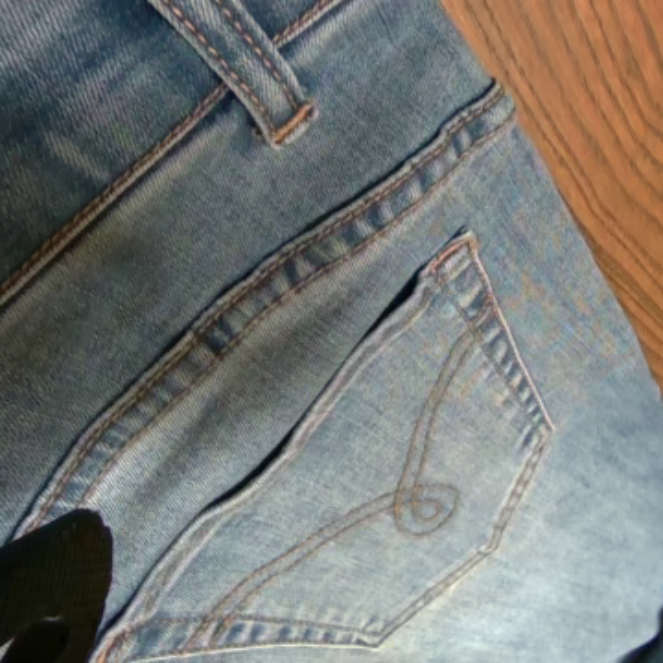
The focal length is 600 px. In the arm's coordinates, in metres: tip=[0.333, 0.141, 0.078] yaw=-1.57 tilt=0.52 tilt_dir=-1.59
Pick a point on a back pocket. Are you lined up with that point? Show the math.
Back pocket: at (371, 514)
Going straight down, the gripper lands at: (236, 334)
Offset right in the image: about 0.040 m
Offset up in the image: about -0.083 m
Image right, in the arm's axes = (cos(yaw), sin(yaw)) = (cos(-1.57), sin(-1.57)) = (0.001, -1.000)
Image up, in the arm's axes = (-sin(yaw), cos(yaw)) = (1.000, 0.001)
Move = offset right * image right + offset up * image up = 0.040 * (0.001, -1.000) + (-0.083) * (1.000, 0.001) = (-0.083, -0.040) m
Target = tip + move = (0.333, 0.141) + (-0.083, -0.040) = (0.250, 0.101) m
Distance to move = sqrt((-0.083)^2 + (-0.040)^2) = 0.092 m
Lined up (within 0.02 m)? 0.092 >= 0.02, so no
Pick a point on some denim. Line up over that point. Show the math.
Denim: at (216, 314)
Going straight down, the gripper lands at: (236, 334)
Offset right in the image: about -0.005 m
Offset up in the image: about 0.007 m
Image right, in the arm's axes = (cos(yaw), sin(yaw)) = (cos(-1.57), sin(-1.57)) = (0.001, -1.000)
Image up, in the arm's axes = (-sin(yaw), cos(yaw)) = (1.000, 0.001)
Move = offset right * image right + offset up * image up = -0.005 * (0.001, -1.000) + 0.007 * (1.000, 0.001) = (0.007, 0.005) m
Target = tip + move = (0.333, 0.141) + (0.007, 0.005) = (0.340, 0.146) m
Distance to move = sqrt(0.007^2 + 0.005^2) = 0.009 m
Already lined up (within 0.02 m)? 0.009 < 0.02, so yes
